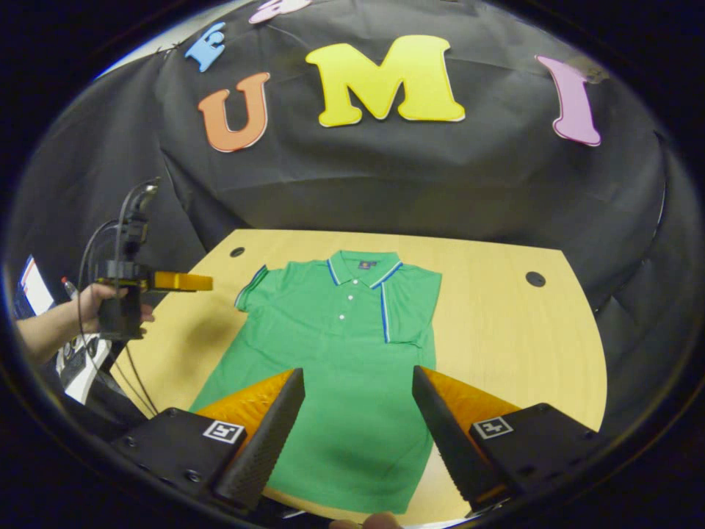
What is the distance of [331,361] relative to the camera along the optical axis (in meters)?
0.35

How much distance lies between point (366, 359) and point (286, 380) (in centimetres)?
25.1

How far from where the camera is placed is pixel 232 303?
493mm

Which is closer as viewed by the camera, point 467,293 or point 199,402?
point 199,402

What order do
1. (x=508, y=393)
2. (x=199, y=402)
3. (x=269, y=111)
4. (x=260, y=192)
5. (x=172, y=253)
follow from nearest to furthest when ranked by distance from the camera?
(x=508, y=393) → (x=199, y=402) → (x=269, y=111) → (x=260, y=192) → (x=172, y=253)

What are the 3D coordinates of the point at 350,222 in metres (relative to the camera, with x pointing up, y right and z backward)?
(0.139, -0.005, -0.676)

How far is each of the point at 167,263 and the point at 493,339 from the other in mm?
1202

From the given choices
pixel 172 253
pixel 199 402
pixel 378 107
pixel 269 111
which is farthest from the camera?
pixel 172 253

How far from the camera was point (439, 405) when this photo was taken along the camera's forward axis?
91mm

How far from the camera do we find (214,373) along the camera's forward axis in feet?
1.10

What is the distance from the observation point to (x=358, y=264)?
56.0cm

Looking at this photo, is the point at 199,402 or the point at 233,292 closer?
the point at 199,402

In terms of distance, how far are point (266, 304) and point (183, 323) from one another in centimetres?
23.6

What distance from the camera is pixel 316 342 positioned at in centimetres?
38.8

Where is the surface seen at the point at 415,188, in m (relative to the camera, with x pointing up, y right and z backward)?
(0.214, 0.155, -0.544)

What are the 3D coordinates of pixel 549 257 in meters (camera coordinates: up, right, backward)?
(0.027, 0.546, -0.485)

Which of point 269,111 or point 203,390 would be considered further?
point 269,111

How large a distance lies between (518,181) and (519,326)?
0.38 metres

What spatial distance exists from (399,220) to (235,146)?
1.825ft

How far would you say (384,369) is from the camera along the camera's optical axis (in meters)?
0.33

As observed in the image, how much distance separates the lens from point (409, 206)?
58.4 centimetres

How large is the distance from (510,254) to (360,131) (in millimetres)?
517

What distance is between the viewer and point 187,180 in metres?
0.64
